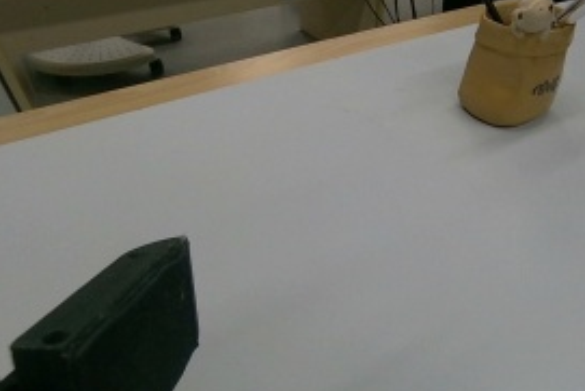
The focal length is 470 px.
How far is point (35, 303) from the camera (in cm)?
25.3
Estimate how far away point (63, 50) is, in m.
1.730
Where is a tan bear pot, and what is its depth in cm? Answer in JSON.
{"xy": [512, 74], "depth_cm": 36.1}
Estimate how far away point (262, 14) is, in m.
2.345
